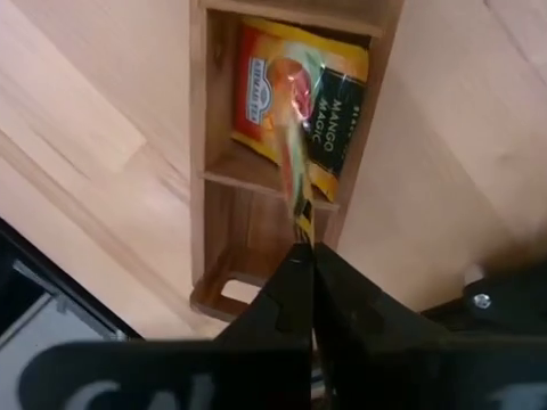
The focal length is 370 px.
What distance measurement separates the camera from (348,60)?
5.57 inches

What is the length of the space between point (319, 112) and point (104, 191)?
0.19m

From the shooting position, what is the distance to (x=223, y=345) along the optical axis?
0.04 m

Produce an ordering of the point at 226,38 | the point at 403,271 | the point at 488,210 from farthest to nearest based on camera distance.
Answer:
the point at 403,271 > the point at 488,210 > the point at 226,38

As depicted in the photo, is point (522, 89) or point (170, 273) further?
point (170, 273)

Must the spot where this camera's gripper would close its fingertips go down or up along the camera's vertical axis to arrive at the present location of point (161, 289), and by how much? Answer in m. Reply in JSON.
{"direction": "down", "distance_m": 0.054}

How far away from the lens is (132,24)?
0.20m

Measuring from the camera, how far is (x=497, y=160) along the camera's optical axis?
190 mm

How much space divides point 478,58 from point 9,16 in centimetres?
26.2

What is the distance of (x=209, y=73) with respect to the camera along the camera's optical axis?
0.16m

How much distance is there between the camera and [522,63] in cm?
16.6

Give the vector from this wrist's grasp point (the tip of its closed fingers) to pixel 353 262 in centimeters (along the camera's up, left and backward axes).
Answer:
(-2.0, -4.3, -14.0)

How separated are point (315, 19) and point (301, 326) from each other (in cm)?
11.7

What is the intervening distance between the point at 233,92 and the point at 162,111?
0.07m

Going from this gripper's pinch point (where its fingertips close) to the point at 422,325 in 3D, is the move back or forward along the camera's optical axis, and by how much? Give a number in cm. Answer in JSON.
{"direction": "back", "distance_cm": 4.6}

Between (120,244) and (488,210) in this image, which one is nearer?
(488,210)

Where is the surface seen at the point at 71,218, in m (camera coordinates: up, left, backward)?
(-0.011, 0.164, -0.302)

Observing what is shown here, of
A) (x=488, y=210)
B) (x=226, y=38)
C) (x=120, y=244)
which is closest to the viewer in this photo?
(x=226, y=38)

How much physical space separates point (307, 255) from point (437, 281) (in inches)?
6.98

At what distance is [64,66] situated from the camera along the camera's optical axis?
0.754ft

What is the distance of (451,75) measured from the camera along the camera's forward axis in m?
0.18

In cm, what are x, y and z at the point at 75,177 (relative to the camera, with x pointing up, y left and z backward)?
(2.1, 14.7, -27.7)

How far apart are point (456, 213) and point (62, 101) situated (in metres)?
0.26

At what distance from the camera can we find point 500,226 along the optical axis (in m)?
0.21

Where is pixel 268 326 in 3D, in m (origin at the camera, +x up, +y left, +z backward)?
(-0.020, 0.001, -0.062)

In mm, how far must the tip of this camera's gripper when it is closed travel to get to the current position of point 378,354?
56
